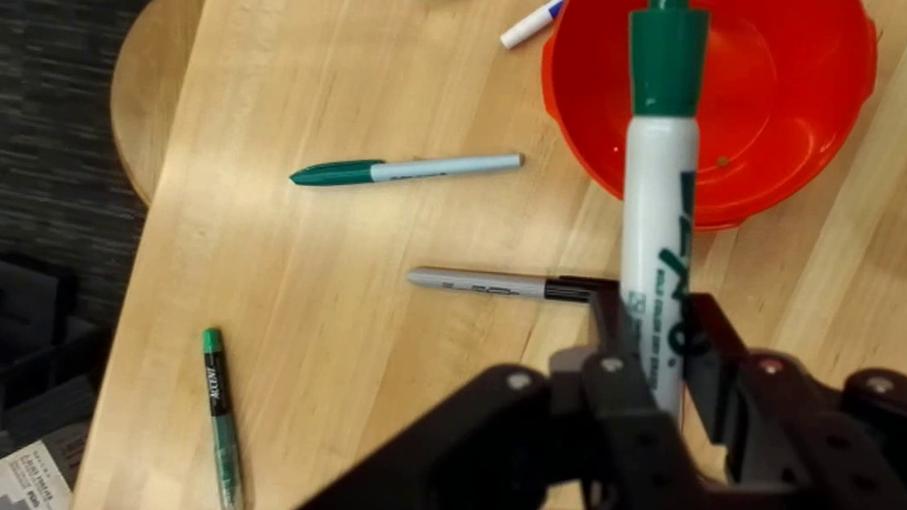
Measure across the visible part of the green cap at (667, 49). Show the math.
Actual span ~ 1.7 cm
Endpoints: (630, 48), (704, 51)
Span in the image = sqrt((704 - 630)**2 + (51 - 48)**2) = 74 px
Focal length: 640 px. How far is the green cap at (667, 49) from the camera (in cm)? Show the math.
Distance = focal length * actual span / span in the image = 640 * 1.7 / 74 = 14.7 cm
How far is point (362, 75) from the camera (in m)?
0.385
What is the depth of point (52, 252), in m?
1.594
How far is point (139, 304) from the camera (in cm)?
42.3
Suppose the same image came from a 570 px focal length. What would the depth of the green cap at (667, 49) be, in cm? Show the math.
Distance = focal length * actual span / span in the image = 570 * 1.7 / 74 = 13.1 cm
